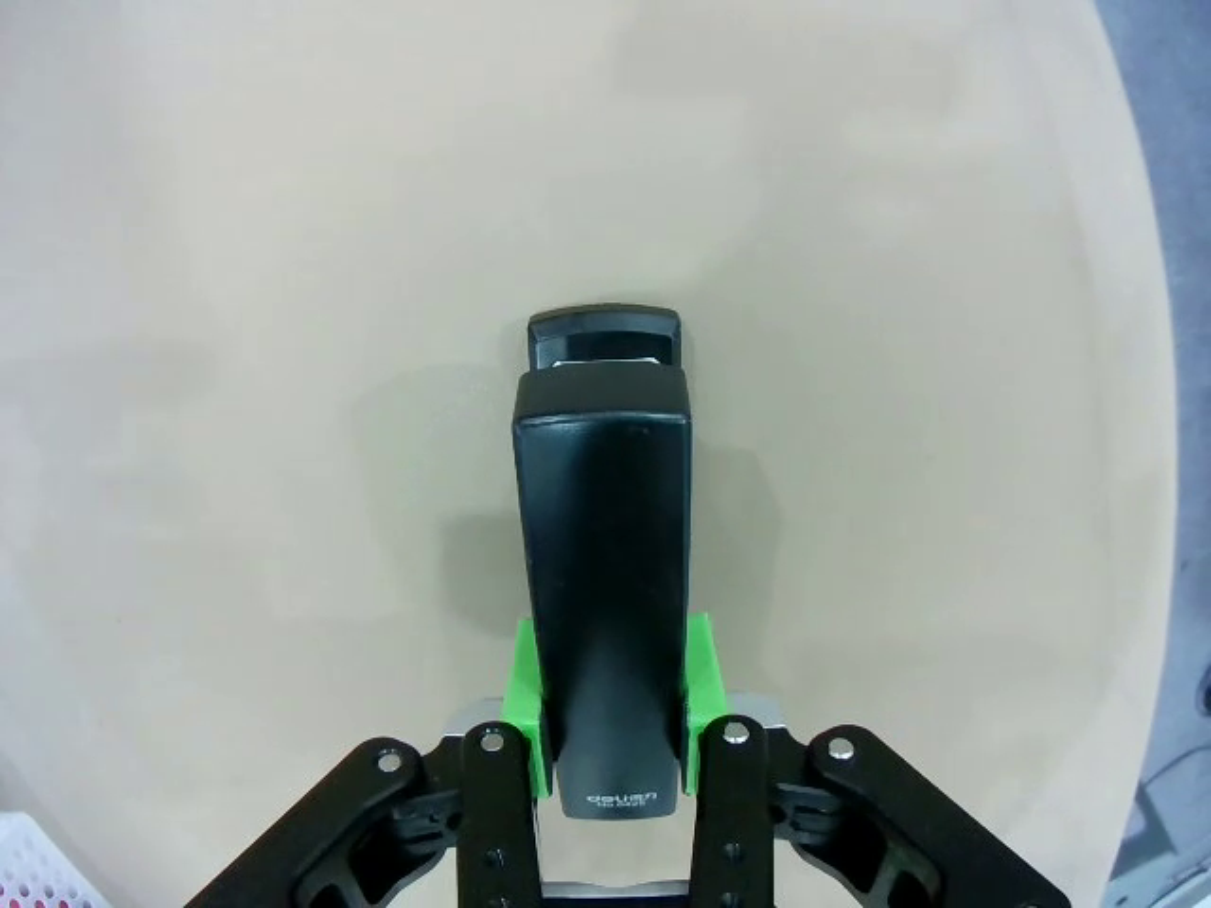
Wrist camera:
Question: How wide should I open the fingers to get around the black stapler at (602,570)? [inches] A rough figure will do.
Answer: 1 in

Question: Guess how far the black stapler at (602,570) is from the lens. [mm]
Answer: I'd say 106 mm.

